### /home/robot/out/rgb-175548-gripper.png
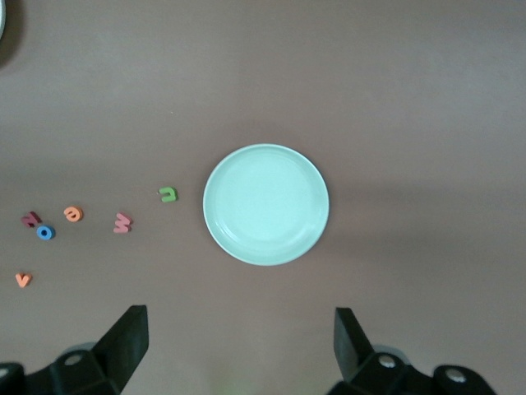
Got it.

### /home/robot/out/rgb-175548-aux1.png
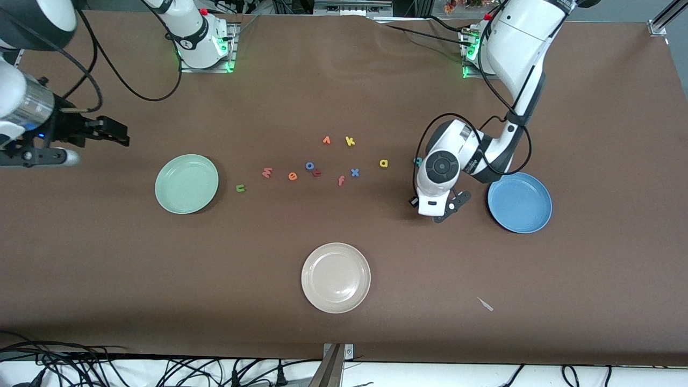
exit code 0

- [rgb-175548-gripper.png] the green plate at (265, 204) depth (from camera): 52.1cm
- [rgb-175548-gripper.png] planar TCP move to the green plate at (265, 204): 1.4cm right and 0.9cm up
